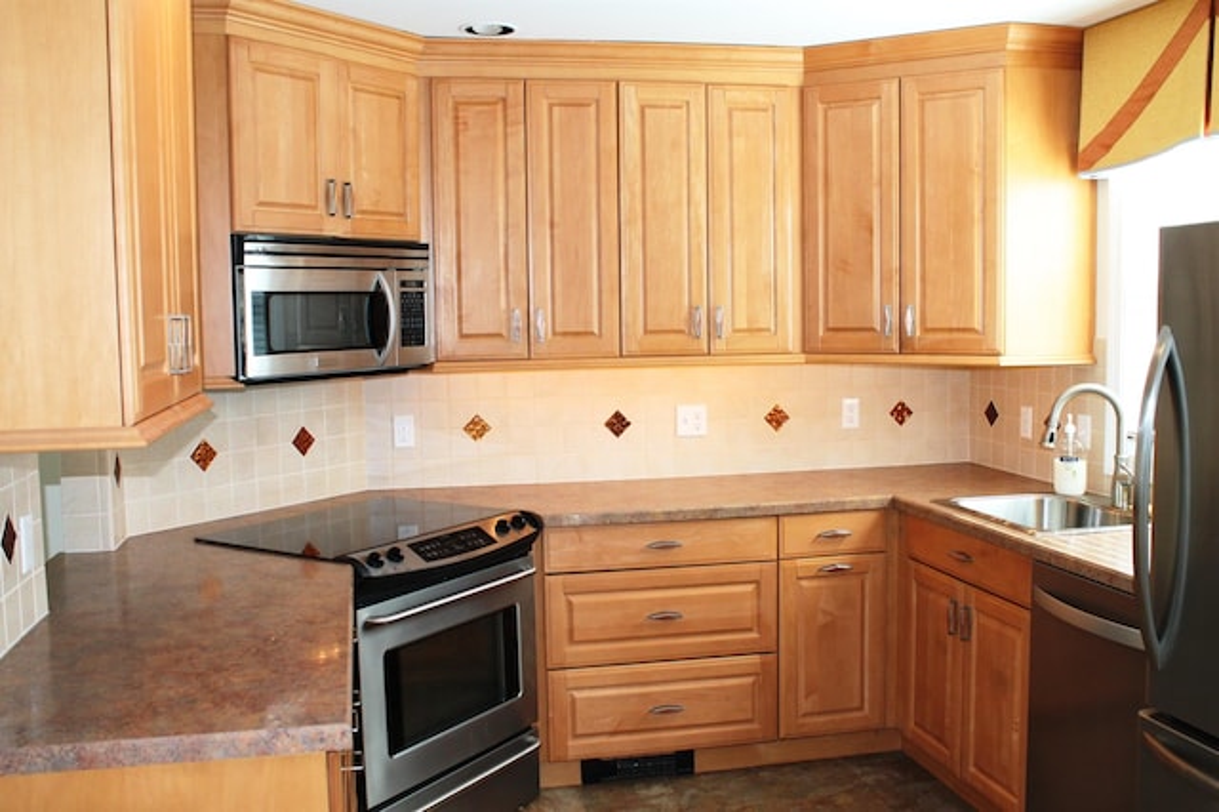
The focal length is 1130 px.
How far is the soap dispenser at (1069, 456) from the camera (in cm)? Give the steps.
Edge pixels: (1070, 414), (1069, 496)
Real size: about 25.2 cm
Apparent size = sqrt((1070 - 1069)^2 + (496 - 414)^2) = 82 px
Depth = focal length * real size / apparent size = 1130 * 25.2 / 82 = 347.3 cm
